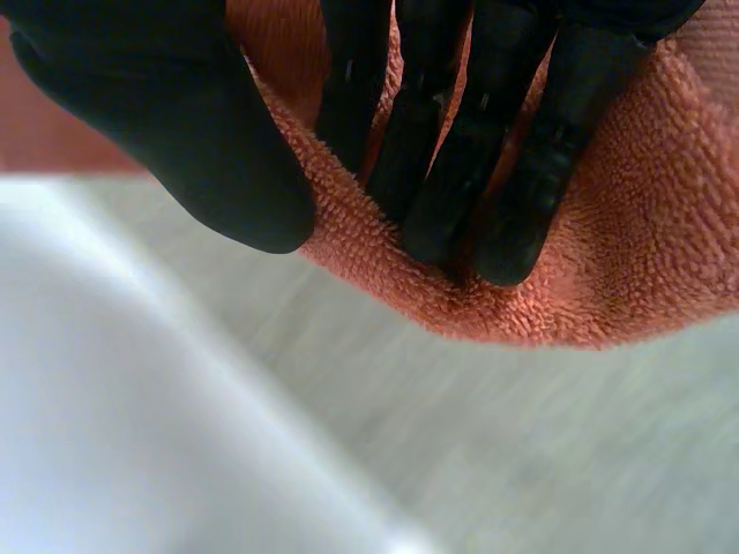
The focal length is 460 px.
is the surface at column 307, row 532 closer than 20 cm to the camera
Nope.
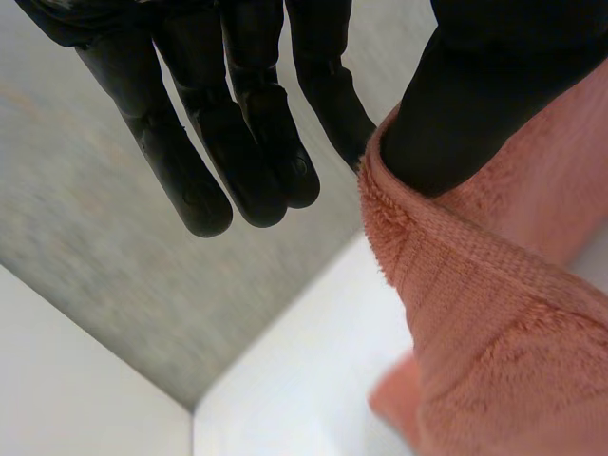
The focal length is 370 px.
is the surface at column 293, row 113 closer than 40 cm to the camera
Nope.
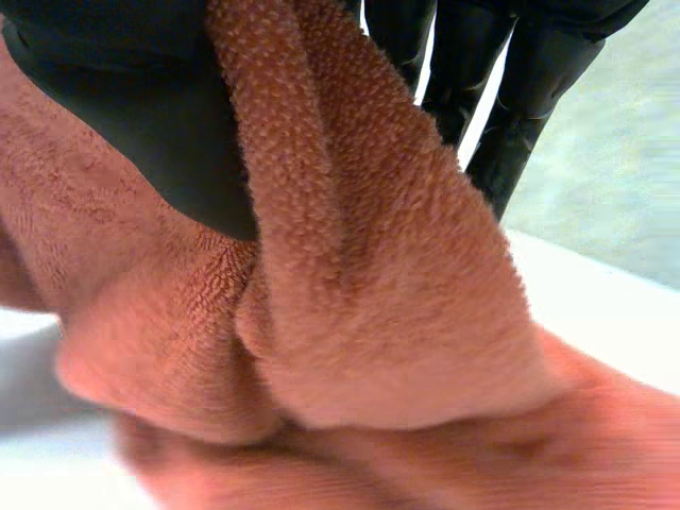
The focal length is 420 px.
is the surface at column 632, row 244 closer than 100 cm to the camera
Yep.
